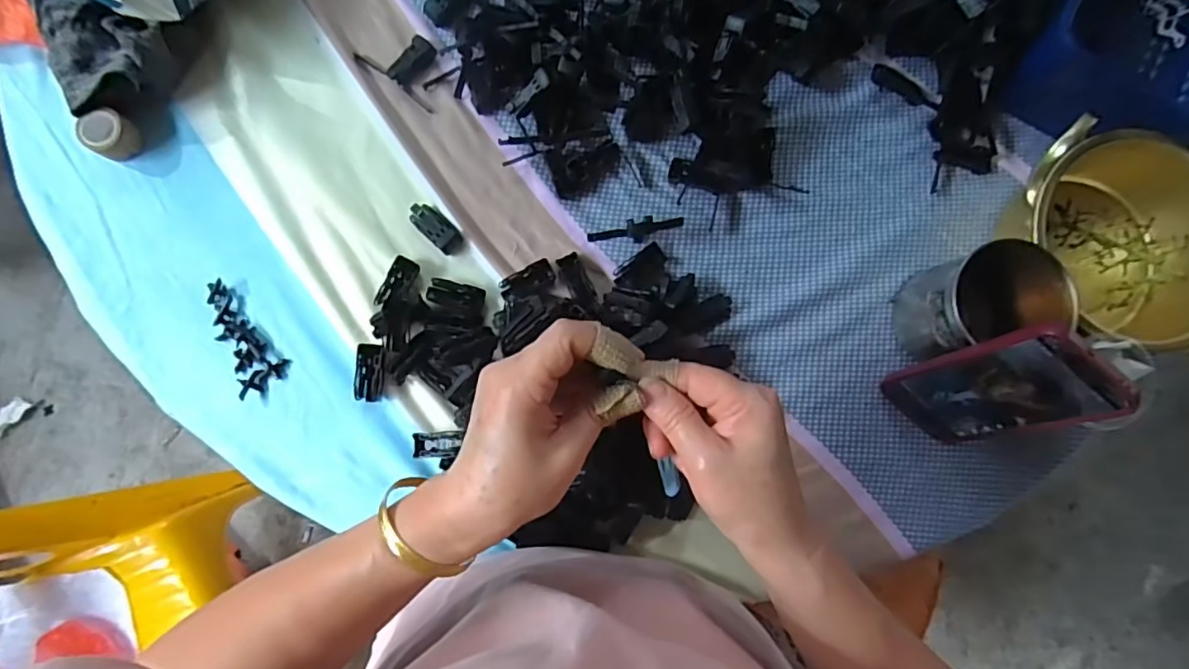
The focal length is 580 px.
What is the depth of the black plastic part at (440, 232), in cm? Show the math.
Edges: (412, 205), (460, 249)
Physical span across the line of sight: about 5.6 cm
Span in the image = sqrt((460 - 412)^2 + (249 - 205)^2) = 65 px
Depth = focal length * physical span / span in the image = 580 * 5.6 / 65 = 50.0 cm
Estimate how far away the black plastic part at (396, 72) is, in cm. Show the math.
Edges: (353, 53), (434, 111)
Physical span across the line of sight: about 8.7 cm
Span in the image = sqrt((434 - 353)^2 + (111 - 53)^2) = 100 px
Depth = focal length * physical span / span in the image = 580 * 8.7 / 100 = 50.5 cm
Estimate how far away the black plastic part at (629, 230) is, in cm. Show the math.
Edges: (586, 239), (684, 221)
Physical span across the line of sight: about 8.6 cm
Span in the image = sqrt((684 - 586)^2 + (239 - 221)^2) = 100 px
Depth = focal length * physical span / span in the image = 580 * 8.6 / 100 = 49.9 cm
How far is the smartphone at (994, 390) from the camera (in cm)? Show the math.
Edges: (889, 402), (1119, 371)
Physical span across the line of sight: about 17.0 cm
Span in the image = sqrt((1119 - 889)^2 + (402 - 371)^2) = 232 px
Depth = focal length * physical span / span in the image = 580 * 17.0 / 232 = 42.5 cm
